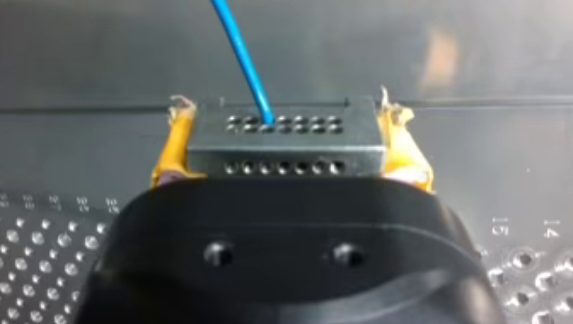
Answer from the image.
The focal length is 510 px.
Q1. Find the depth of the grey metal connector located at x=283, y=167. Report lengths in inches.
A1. 4.7 in, roughly.

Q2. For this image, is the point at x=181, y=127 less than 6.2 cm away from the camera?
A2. nope

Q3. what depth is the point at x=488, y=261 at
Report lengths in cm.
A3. It's 23.1 cm away.

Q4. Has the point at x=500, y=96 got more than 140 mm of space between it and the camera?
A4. yep

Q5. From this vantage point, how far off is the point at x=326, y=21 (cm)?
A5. 21.5 cm from the camera.

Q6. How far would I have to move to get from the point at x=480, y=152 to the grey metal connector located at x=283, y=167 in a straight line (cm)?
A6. approx 12.5 cm

